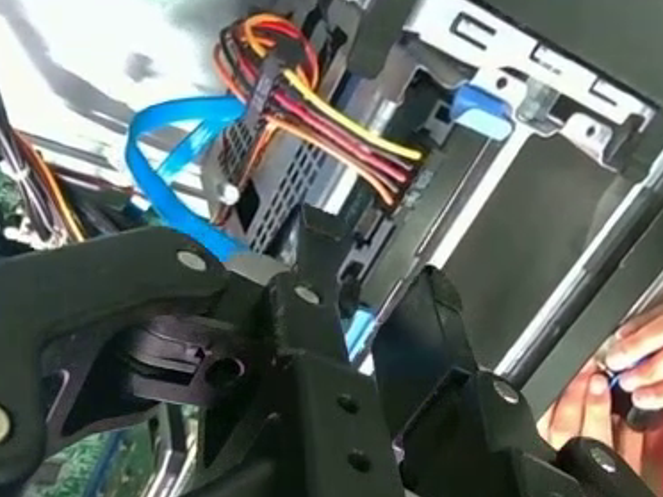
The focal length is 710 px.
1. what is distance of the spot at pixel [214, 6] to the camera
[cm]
32.2 cm.
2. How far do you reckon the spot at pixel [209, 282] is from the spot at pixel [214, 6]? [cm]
23.8 cm.
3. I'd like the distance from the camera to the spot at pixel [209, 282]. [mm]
114 mm.
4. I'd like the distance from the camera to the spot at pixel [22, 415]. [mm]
70 mm.
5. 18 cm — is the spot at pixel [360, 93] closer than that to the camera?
No.
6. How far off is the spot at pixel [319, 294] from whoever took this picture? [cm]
12.6 cm.
